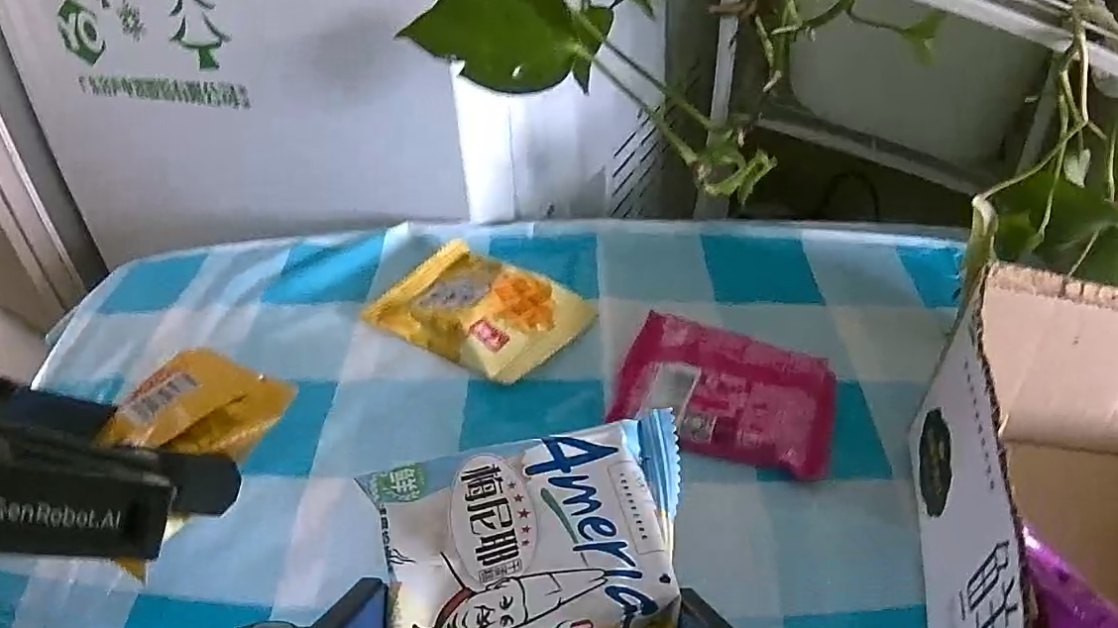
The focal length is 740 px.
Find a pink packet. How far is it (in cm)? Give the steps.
Location: (755, 402)
Opposite edges: (620, 365), (832, 426)
Size in the image = √((832 − 620)² + (426 − 365)²) = 221 px
True size ≈ 8.9 cm
Depth = focal length × true size / size in the image = 740 × 8.9 / 221 = 29.8 cm
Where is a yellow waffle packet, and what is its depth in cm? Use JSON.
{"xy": [497, 318], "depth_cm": 31.0}
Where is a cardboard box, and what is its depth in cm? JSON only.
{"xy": [1025, 429], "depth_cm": 24.0}
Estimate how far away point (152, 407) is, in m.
0.227
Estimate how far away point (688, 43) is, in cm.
52.3
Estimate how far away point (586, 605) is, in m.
0.128
